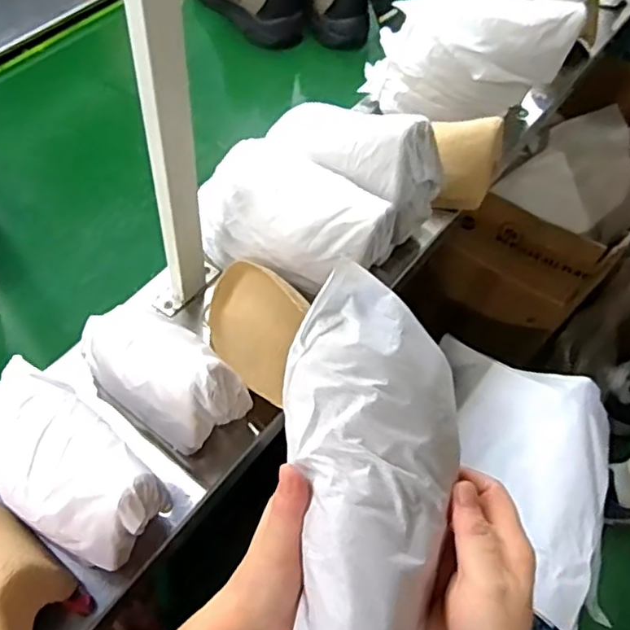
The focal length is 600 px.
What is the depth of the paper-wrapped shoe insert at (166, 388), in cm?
59.4
